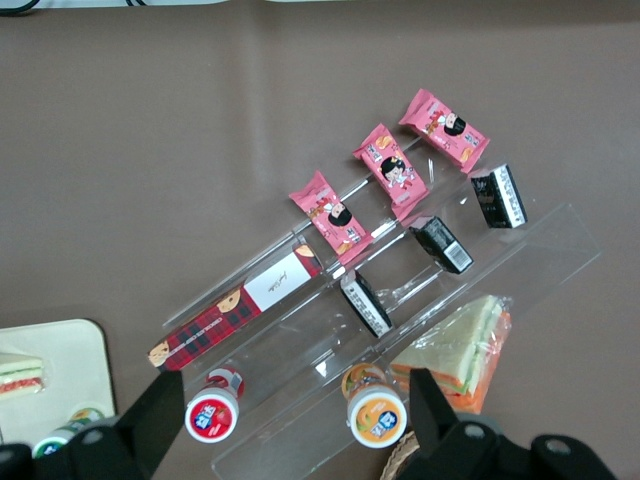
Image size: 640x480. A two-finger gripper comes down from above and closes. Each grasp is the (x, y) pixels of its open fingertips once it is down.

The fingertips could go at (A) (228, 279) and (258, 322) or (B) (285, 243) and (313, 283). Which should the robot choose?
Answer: A

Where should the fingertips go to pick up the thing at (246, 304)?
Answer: [[223, 283], [253, 325]]

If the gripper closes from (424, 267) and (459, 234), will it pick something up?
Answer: Yes

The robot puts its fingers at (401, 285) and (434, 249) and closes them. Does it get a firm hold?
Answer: No

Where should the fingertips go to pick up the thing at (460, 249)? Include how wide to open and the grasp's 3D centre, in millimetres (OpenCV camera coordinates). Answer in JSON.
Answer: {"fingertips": [[416, 266], [457, 222]], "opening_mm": 76, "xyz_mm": [141, 5, 481]}

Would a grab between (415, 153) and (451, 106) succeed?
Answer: Yes

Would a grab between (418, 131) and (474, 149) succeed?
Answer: No

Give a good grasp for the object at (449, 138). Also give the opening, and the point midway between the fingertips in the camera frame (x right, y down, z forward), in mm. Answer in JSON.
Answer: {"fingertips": [[422, 157], [460, 114]], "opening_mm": 83, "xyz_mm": [168, -151, 554]}

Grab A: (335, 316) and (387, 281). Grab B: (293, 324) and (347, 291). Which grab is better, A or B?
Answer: A

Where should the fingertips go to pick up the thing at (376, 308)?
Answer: [[344, 312], [379, 288]]

